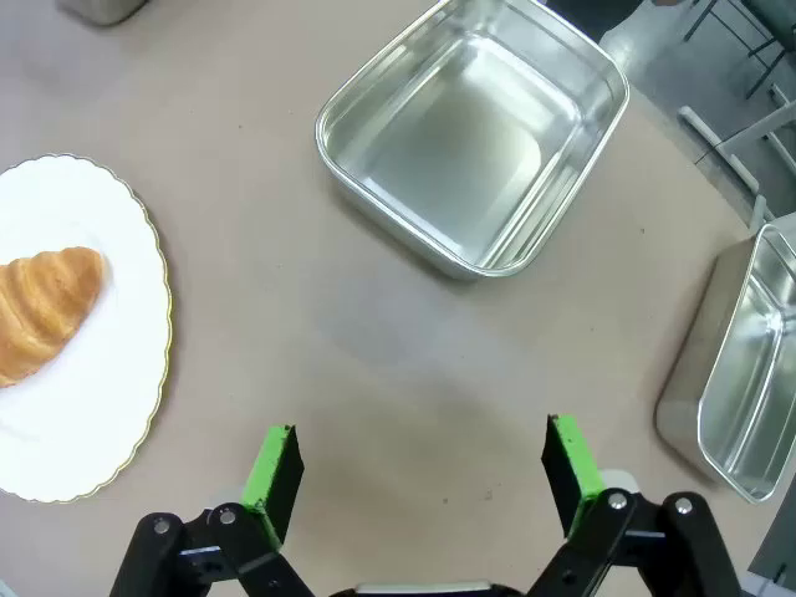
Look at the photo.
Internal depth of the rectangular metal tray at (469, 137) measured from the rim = 53 millimetres
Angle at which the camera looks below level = 79°
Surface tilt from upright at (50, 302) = 70°
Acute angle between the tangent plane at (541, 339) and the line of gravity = 90°
